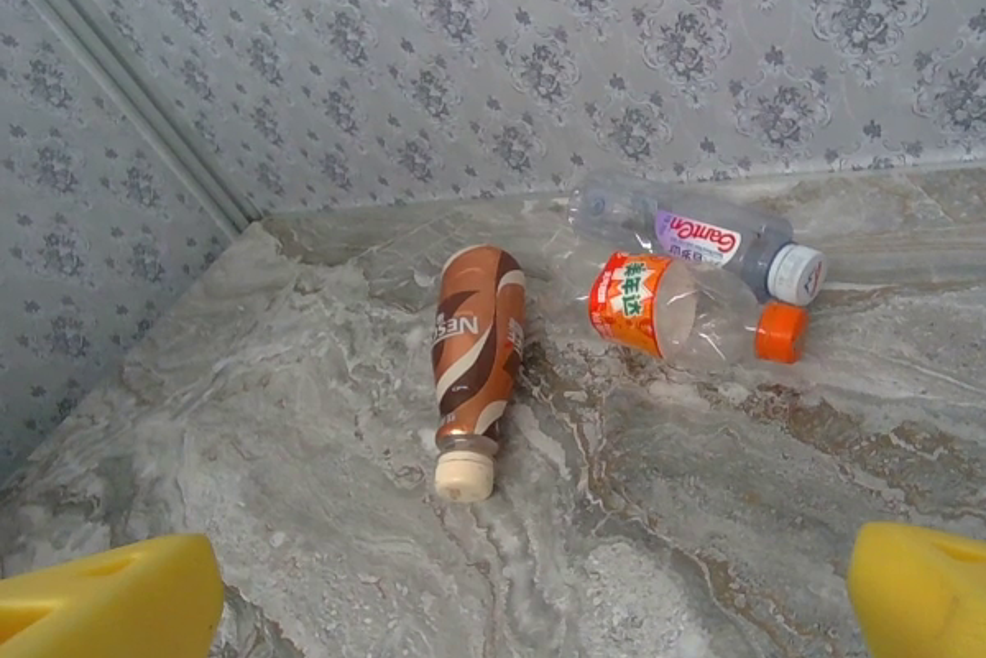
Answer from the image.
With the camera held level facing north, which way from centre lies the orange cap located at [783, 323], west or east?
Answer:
east
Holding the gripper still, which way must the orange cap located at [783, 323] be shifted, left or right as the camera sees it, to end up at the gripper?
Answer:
left
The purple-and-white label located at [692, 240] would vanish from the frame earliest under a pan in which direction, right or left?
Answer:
left
